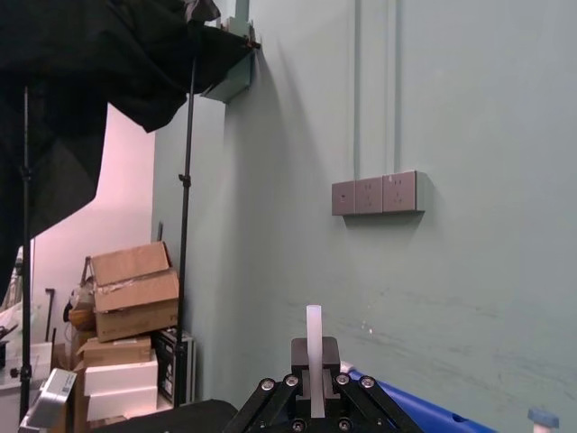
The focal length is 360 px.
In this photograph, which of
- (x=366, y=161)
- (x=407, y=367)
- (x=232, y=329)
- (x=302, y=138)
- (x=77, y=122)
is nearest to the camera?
(x=407, y=367)

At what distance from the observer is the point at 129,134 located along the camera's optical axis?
2.547m

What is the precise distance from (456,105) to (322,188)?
0.434m

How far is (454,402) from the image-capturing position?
0.695 m

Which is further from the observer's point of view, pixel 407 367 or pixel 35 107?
pixel 35 107

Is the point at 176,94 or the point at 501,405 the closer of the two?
the point at 501,405

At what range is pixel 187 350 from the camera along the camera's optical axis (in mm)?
1669

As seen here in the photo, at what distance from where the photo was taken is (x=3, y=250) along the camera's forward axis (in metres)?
1.056

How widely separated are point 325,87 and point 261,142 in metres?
0.372

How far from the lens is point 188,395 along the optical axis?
67.97 inches

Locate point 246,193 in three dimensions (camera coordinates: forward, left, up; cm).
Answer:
(142.2, 18.2, 11.5)

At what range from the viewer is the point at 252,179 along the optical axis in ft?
4.543

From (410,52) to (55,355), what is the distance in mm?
2618

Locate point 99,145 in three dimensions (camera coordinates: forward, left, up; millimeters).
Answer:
(1252, 683, 272)

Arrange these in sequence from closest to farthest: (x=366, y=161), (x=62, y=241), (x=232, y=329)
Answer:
(x=366, y=161) < (x=232, y=329) < (x=62, y=241)

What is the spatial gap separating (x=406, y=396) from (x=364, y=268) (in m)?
0.561

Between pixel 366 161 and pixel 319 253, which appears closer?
pixel 366 161

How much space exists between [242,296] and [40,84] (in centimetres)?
100.7

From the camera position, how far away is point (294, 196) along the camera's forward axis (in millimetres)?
1156

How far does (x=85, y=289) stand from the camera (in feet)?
5.883

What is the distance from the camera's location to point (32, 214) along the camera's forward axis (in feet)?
3.666

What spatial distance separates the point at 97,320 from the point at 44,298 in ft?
2.897

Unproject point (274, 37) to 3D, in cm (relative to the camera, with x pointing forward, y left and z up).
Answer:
(129.2, 6.4, 67.6)
